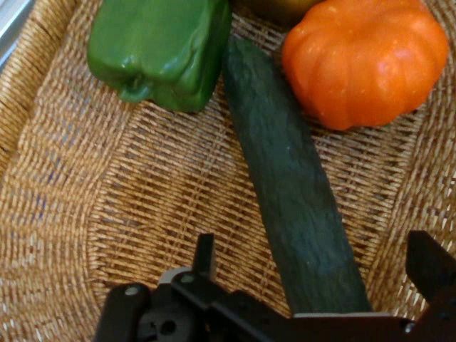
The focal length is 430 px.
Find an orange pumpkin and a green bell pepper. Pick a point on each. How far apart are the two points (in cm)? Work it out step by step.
Orange pumpkin: pixel (367, 60), depth ≈ 21.6 cm
Green bell pepper: pixel (160, 50), depth ≈ 23.4 cm
Difference in the image plane ≈ 10.6 cm
Depth difference = 23.4 - 21.6 = 1.8 cm
Straight-line distance = √(difference in the image plane² + depth difference²) = √(10.6² + 1.8²) = 10.8 cm
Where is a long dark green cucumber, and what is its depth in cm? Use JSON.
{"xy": [292, 185], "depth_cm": 22.2}
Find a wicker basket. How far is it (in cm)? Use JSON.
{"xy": [65, 214], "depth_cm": 26.9}
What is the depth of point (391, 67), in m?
0.213
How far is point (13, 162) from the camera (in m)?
0.253
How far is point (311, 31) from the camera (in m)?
0.234
